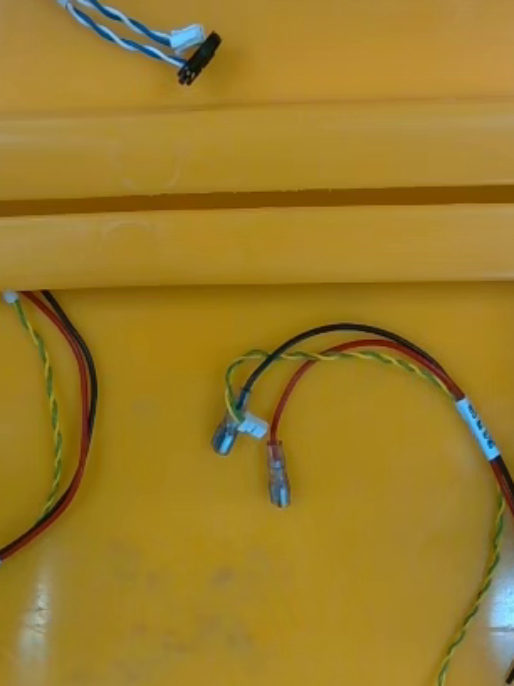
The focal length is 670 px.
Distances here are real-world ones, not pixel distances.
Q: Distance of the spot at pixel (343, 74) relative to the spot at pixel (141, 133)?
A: Around 8.1 centimeters
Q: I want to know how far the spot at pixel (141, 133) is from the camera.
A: Around 13.1 centimeters
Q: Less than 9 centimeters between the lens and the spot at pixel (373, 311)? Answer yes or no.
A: No
